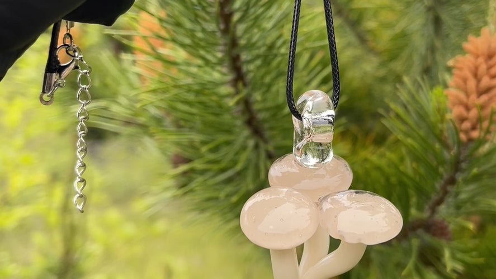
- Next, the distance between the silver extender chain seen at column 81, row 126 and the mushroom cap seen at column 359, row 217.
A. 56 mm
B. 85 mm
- B.
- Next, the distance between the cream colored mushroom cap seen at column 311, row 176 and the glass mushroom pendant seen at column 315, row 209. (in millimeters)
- 16 mm
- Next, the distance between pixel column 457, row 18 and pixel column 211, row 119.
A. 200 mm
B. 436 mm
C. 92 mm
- C.
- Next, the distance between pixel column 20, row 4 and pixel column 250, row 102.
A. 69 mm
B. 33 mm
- A.
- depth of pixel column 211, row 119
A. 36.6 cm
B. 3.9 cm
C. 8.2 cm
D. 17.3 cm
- D.
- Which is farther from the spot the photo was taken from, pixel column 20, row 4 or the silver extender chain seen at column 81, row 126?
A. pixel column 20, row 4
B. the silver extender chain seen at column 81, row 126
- B.
